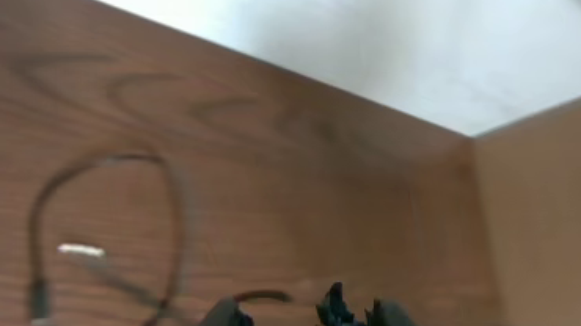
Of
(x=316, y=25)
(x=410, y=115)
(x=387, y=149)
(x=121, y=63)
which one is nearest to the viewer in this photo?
(x=121, y=63)

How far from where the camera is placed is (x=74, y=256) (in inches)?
18.80

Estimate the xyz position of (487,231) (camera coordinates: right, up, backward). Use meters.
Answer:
(0.407, -0.141, -1.038)

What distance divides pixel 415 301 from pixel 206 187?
0.409 metres

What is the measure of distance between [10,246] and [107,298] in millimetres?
97

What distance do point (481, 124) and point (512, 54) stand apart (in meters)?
0.279

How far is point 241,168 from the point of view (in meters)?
0.644

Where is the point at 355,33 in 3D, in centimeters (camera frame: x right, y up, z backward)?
(8.9, 17.5, -68.2)

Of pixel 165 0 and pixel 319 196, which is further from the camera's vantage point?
pixel 319 196

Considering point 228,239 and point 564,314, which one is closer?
point 228,239

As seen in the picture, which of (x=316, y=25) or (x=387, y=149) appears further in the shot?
(x=387, y=149)

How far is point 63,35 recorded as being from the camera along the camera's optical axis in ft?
1.752

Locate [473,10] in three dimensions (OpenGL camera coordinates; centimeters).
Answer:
(24.0, 20.1, -65.3)

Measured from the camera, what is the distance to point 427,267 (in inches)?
33.86

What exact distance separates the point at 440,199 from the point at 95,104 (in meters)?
0.651

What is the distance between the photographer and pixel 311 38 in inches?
26.99

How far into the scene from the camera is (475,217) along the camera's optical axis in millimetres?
1020

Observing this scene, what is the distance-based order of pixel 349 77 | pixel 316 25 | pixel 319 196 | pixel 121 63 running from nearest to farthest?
pixel 121 63 → pixel 316 25 → pixel 319 196 → pixel 349 77

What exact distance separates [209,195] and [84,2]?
0.254m

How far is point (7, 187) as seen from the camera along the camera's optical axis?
456mm

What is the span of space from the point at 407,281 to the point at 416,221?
0.115 metres

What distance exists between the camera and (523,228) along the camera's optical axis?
984mm

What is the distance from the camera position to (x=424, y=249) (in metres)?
0.867
